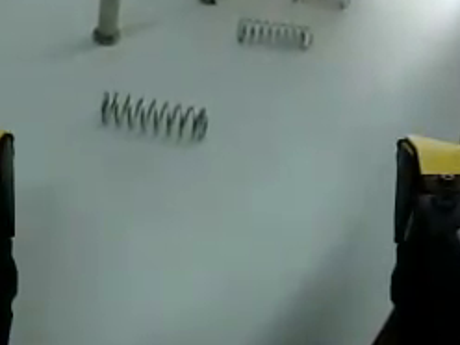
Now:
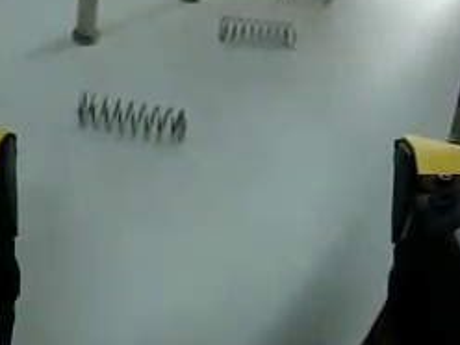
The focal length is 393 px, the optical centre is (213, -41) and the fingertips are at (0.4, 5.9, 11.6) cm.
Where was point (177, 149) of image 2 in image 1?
[195, 148]
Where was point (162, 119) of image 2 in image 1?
[183, 117]
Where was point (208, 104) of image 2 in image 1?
[227, 104]
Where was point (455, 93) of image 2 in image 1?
out of view
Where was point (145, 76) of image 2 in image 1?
[165, 76]
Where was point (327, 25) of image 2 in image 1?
[341, 28]
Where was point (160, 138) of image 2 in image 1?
[181, 136]
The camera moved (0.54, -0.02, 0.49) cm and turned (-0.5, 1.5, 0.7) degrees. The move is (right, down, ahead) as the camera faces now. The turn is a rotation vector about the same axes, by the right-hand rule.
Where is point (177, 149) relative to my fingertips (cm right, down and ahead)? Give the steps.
Match in image 1: (195, 148)
Lens distortion: too large to triangulate
Depth ≈ 16.9 cm
Right of the camera ≈ -1.7 cm
Down from the camera ≈ 8.9 cm
Offset = (right, down, depth) - fingertips = (-1.7, 8.9, 16.9) - (0.4, 5.9, 11.6) = (-2.1, 3.0, 5.3) cm
Between the fingers? no
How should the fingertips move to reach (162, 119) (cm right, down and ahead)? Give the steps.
Match in image 1: (183, 117)
Lens distortion: too large to triangulate
Depth ≈ 18.5 cm
Right of the camera ≈ -2.6 cm
Down from the camera ≈ 8.0 cm
Offset = (right, down, depth) - fingertips = (-2.6, 8.0, 18.5) - (0.4, 5.9, 11.6) = (-3.0, 2.1, 6.9) cm
Between the fingers? no
